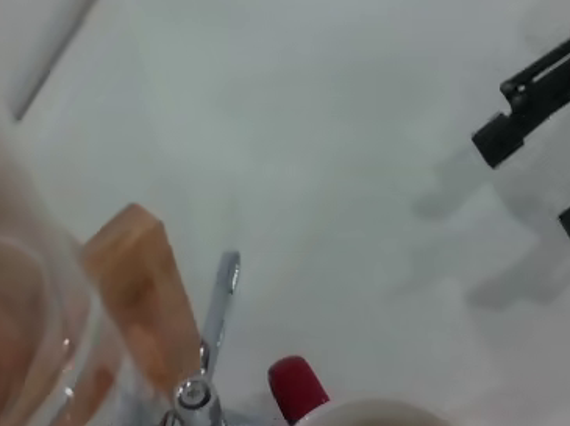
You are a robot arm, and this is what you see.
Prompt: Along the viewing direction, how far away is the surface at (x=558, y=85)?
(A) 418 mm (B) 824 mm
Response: A

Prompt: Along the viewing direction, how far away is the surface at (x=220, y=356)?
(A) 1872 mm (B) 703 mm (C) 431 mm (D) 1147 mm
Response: C

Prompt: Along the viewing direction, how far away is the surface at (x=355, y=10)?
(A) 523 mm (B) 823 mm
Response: A

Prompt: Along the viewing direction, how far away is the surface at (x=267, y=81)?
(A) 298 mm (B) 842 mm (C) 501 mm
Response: C

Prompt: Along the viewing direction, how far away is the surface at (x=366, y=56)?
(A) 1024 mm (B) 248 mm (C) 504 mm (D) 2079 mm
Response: C

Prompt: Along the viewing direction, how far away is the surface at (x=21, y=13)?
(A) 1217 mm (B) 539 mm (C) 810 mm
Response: B

